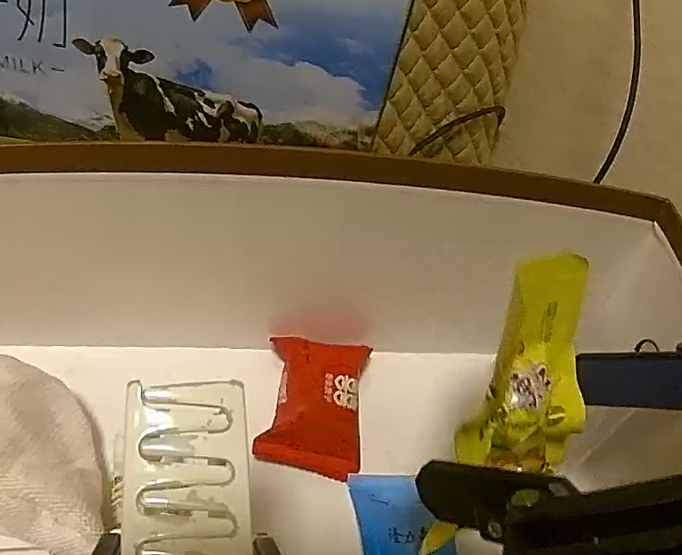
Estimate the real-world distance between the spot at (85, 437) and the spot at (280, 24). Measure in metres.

Roughly 0.152 m.

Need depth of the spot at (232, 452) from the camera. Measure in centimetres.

Roughly 13.8 cm.

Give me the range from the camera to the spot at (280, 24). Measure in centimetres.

Roughly 22.1 cm.

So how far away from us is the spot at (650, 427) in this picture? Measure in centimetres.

Roughly 23.3 cm.

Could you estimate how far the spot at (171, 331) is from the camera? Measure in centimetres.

Roughly 24.7 cm.

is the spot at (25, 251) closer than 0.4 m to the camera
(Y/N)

Y.

